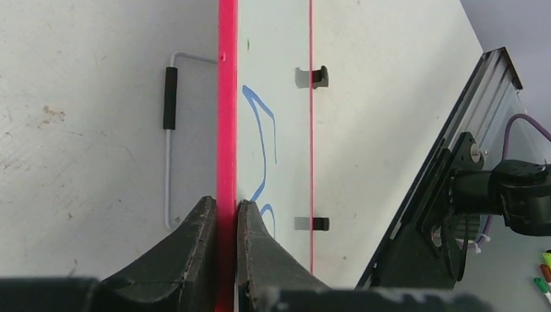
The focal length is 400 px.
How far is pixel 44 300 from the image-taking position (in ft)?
0.10

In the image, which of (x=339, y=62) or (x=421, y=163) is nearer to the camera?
(x=339, y=62)

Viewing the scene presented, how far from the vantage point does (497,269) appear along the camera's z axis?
684mm

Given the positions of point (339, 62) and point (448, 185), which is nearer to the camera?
point (339, 62)

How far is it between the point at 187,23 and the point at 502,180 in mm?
423

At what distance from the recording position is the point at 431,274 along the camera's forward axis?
558mm

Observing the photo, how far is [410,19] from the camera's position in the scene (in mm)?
571

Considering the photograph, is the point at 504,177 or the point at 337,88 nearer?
the point at 337,88

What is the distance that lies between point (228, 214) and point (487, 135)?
675mm

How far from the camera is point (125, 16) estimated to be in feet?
1.03

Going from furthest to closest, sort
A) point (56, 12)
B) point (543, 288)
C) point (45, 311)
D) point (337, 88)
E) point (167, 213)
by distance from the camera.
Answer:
point (543, 288) → point (337, 88) → point (167, 213) → point (56, 12) → point (45, 311)

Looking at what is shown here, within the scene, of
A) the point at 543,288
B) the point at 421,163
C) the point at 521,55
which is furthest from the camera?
the point at 543,288

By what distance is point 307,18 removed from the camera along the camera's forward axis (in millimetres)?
440

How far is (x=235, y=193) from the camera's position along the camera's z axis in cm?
13.2

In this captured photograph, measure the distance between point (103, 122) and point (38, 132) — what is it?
0.05 meters

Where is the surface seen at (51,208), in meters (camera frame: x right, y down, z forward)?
(-0.159, 0.037, 0.269)

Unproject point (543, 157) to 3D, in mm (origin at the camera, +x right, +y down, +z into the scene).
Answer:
(534, 3, 839)

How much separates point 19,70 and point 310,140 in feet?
0.92

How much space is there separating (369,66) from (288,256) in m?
0.45

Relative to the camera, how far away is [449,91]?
62.9 cm

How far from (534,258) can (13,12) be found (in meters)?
0.89

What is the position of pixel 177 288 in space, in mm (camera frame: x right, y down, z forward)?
(-17, 23, 68)

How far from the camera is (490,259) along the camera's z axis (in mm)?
671
